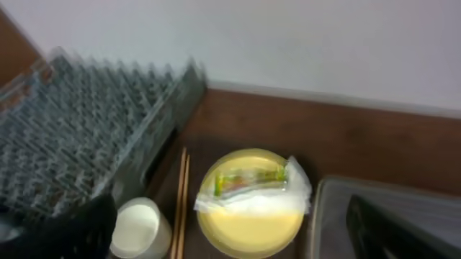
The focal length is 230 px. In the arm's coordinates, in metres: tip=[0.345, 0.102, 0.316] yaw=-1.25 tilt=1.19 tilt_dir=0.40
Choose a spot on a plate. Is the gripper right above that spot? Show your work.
Plate: pixel (251, 219)
Where the gripper would land: below the picture
Gap right in the picture ~ -0.021 m
Gap up in the picture ~ 0.124 m
Picture right, in the arm's axes = (cos(yaw), sin(yaw)) = (cos(-1.25), sin(-1.25)) = (0.315, -0.949)
Picture up, in the arm's axes = (-sin(yaw), cos(yaw)) = (0.949, 0.315)
Move = gap right * picture right + gap up * picture up = -0.021 * (0.315, -0.949) + 0.124 * (0.949, 0.315) = (0.111, 0.059) m
Goal = tip + move = (0.345, 0.102) + (0.111, 0.059) = (0.456, 0.161) m
Distance to move = sqrt(0.111**2 + 0.059**2) = 0.126 m
Lined up (within 0.02 m)? 0.126 >= 0.02, so no
